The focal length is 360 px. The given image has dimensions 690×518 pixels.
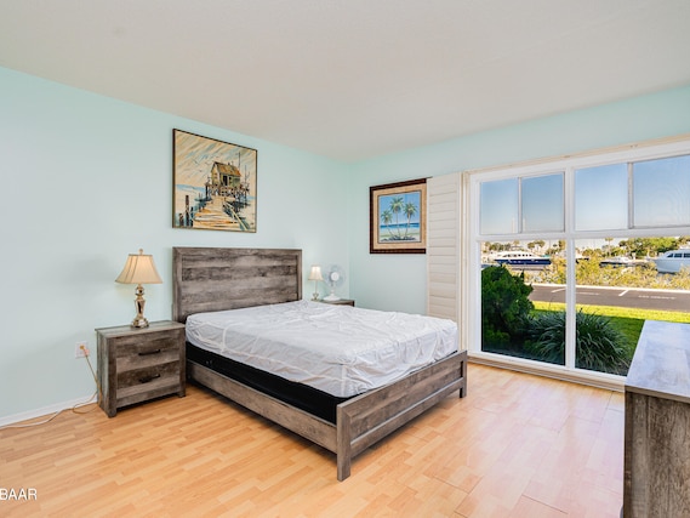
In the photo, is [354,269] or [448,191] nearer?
[448,191]

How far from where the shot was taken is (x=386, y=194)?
4.92 m

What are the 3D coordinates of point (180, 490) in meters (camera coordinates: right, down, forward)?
(-0.85, 1.19, 1.80)

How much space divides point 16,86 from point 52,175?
655 millimetres

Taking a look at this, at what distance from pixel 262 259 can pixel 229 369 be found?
5.14 feet

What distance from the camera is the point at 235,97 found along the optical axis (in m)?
3.04

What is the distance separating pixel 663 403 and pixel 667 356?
1.58 feet

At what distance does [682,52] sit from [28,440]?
16.6 feet

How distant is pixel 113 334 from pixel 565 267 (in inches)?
163

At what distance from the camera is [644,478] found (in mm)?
1085

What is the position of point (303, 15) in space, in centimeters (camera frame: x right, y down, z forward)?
(-24, -138, 202)

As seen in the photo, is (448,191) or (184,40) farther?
(448,191)

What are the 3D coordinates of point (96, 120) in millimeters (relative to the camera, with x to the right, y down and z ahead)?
(-2087, -1158, 2895)

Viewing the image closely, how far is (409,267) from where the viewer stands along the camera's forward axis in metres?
4.72

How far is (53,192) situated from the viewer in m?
2.69

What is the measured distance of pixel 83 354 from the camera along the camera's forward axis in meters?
2.82

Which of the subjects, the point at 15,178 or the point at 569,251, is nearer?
the point at 15,178

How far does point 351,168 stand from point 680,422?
479cm

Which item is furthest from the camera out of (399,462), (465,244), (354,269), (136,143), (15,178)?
(354,269)

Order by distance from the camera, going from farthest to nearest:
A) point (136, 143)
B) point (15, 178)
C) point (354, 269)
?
point (354, 269) > point (136, 143) > point (15, 178)

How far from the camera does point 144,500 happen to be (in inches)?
67.7

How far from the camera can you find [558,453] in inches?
89.4

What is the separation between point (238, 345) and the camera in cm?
267
